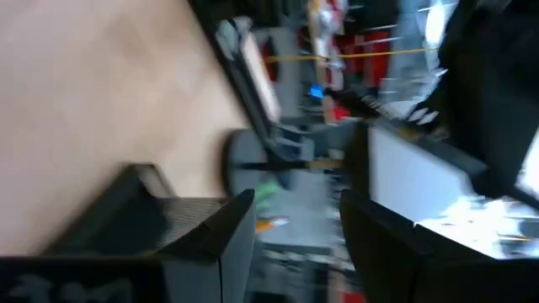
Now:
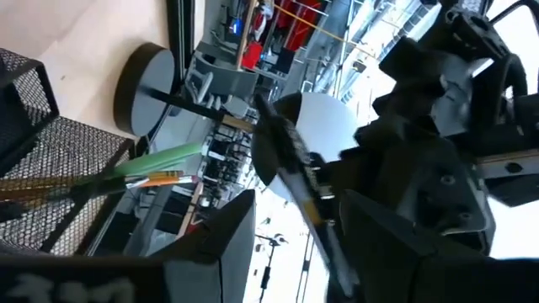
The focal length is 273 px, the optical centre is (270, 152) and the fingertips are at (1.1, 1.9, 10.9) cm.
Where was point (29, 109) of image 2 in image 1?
[158, 200]
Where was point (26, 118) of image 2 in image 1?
[159, 207]
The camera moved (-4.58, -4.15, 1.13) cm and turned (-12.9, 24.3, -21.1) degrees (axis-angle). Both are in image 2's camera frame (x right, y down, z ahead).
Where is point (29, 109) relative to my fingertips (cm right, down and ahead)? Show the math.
Match in image 1: (158, 200)
Lens distortion: small
With the camera's turn undone = (158, 200) rotated by (12.9, -24.3, 21.1) degrees = (-19, 59)
Shift in y = 59 - 109 = -50 px
Pixels from centre = 59 - 152 = -93 px
Depth = (focal length · move down - pixels from centre · move ahead) / shift = (273 · (-4.15) - (-93) · 1.13) / (-50) = (-1132.95 - (-105.09)) / (-50) = -1027.86 / (-50) = 20.6 cm
Right of the camera ≈ -18.5 cm
Down from the camera ≈ -3.2 cm
From the fingertips = (right, down, depth) - fingertips = (-18.5, -3.2, 20.6) - (1.1, 1.9, 10.9) = (-19.6, -5.1, 9.7) cm
Would the fingertips close on that exact spot? no
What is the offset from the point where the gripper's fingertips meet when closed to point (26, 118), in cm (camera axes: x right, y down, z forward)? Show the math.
Match in image 1: (159, 207)
Lens distortion: small
With the camera's turn undone = (159, 207) rotated by (12.9, -24.3, 21.1) degrees = (-20, 68)
Shift in y = 68 - 118 = -50 px
Pixels from centre = 68 - 152 = -84 px
Depth = (focal length · move down - pixels from centre · move ahead) / shift = (273 · (-4.15) - (-84) · 1.13) / (-50) = (-1132.95 - (-94.92)) / (-50) = -1038.03 / (-50) = 20.8 cm
Right of the camera ≈ -18.9 cm
Down from the camera ≈ -2.6 cm
From the fingertips = (right, down, depth) - fingertips = (-18.9, -2.6, 20.8) - (1.1, 1.9, 10.9) = (-20.0, -4.5, 9.9) cm
Would the fingertips close on that exact spot? no
